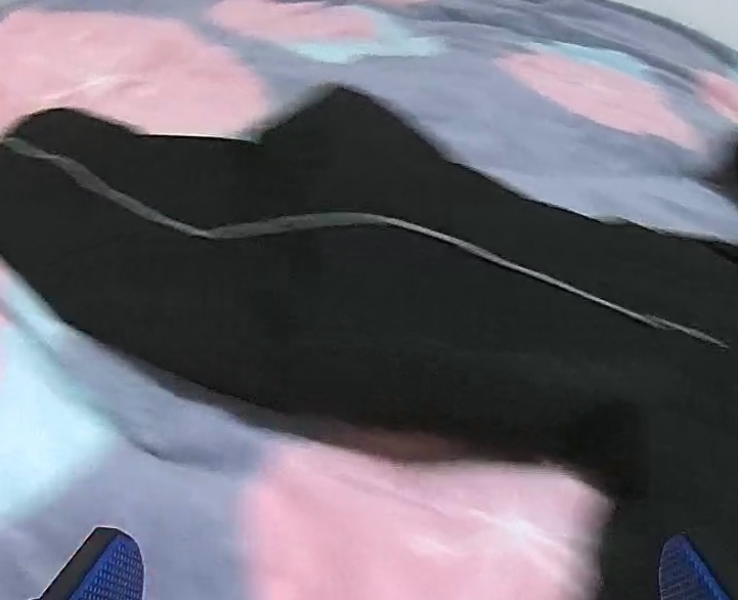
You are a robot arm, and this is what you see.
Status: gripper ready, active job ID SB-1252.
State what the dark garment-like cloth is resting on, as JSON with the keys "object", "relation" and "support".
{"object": "black cloth", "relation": "on", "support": "multicoloured bedding"}
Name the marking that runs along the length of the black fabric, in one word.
Stripe
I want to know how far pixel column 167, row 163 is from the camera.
about 33.7 centimetres
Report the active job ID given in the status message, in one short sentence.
The active job ID is SB-1252.
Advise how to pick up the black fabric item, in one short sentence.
Pinch a raised fold of the black fabric and lift it slowly, without gripping the bedding beneath.
